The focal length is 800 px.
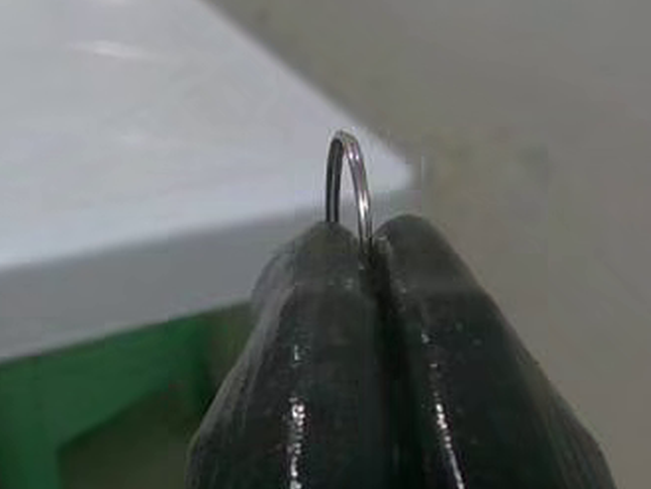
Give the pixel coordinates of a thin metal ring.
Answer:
[349, 177]

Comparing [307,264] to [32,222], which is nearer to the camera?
[307,264]

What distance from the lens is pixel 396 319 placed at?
0.07 m

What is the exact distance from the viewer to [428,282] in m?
0.08

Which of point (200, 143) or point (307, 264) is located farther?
point (200, 143)

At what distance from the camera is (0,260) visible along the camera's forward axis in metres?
0.28

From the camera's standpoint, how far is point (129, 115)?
40.0 centimetres

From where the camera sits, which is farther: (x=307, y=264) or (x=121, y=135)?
(x=121, y=135)

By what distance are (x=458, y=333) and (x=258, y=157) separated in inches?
11.80

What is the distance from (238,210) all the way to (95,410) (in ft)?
2.31

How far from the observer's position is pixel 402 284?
0.08m

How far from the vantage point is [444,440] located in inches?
2.43

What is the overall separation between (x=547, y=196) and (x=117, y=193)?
24.8 cm

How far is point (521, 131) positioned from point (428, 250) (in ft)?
1.31

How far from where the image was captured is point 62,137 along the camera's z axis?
14.67 inches

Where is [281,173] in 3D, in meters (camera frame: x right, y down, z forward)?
(-0.019, -0.031, 0.349)

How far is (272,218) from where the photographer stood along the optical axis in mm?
320

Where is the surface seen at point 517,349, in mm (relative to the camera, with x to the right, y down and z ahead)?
(17, 9, 71)
